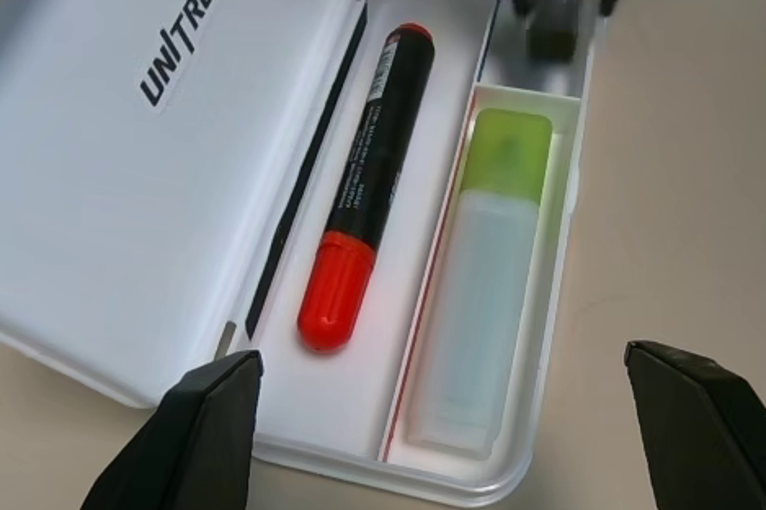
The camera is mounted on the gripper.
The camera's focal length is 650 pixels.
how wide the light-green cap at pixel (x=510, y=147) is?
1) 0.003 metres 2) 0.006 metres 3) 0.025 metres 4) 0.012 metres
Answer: 3
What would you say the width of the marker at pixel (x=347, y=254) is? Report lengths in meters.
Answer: 0.016 metres
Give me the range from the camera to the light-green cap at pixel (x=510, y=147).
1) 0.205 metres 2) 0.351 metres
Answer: 1
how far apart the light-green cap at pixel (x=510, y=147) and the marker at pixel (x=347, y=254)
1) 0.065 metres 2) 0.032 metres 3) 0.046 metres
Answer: 1
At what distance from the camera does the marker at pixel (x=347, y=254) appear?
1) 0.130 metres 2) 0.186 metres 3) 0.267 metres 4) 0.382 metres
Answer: 2
